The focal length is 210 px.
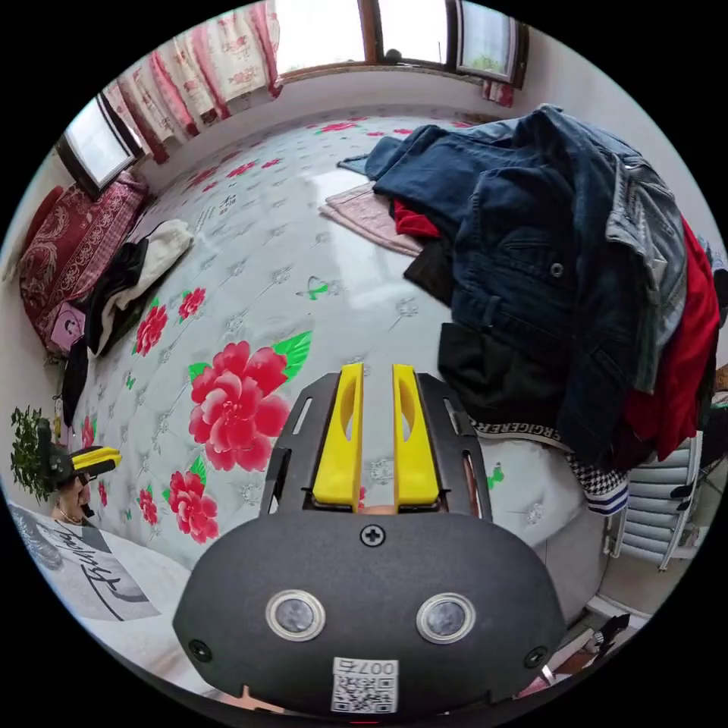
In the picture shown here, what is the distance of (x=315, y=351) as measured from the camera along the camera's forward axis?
0.934ft

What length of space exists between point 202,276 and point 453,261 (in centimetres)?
49.5

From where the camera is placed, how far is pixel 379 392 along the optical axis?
0.864 ft

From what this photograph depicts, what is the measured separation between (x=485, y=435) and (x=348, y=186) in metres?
0.578

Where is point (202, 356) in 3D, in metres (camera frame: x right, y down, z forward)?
(-0.274, -0.029, 0.301)

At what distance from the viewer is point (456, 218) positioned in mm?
266

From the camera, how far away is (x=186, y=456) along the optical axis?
0.256 meters

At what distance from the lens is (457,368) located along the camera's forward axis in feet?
0.778

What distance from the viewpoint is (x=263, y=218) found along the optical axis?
39.1cm

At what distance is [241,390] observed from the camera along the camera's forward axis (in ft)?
0.910

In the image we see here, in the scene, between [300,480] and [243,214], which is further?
[243,214]

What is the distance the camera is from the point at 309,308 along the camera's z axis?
1.002 feet

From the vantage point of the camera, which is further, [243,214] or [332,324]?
[243,214]

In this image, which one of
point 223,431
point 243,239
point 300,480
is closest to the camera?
point 300,480

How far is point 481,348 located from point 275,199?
0.587 meters

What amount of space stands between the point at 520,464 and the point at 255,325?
1.423 ft

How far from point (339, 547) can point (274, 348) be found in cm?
29.0

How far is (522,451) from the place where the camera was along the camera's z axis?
0.750 ft

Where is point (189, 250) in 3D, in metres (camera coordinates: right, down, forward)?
(-0.477, -0.333, 0.403)

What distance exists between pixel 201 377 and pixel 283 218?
0.369 metres

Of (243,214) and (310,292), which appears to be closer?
(310,292)

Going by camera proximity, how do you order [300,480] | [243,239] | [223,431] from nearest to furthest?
[300,480]
[223,431]
[243,239]

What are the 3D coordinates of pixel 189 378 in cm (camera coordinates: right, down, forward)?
(-30.0, 0.7, 29.2)
